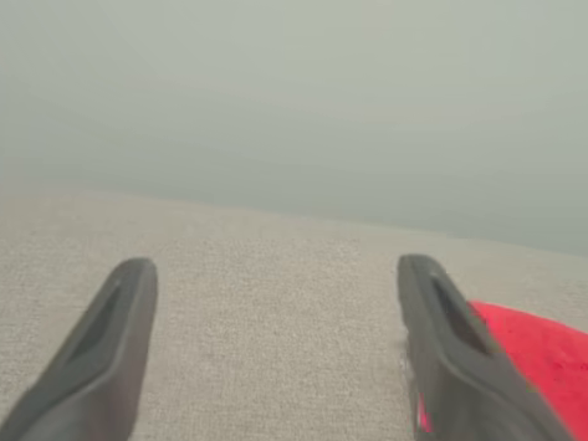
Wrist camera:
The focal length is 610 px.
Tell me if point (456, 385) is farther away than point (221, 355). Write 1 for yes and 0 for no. 0
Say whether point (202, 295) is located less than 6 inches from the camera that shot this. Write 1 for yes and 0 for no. 0
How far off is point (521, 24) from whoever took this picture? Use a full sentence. Measured from the camera, point (521, 24) is 29.8 inches away.
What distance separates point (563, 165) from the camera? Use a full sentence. In this image, the depth of point (563, 165) is roughly 33.1 inches.
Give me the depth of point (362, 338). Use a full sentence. From where the picture was taken, point (362, 338) is about 13.9 inches away.
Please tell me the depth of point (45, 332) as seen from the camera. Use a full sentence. In camera coordinates, point (45, 332) has a depth of 12.3 inches.
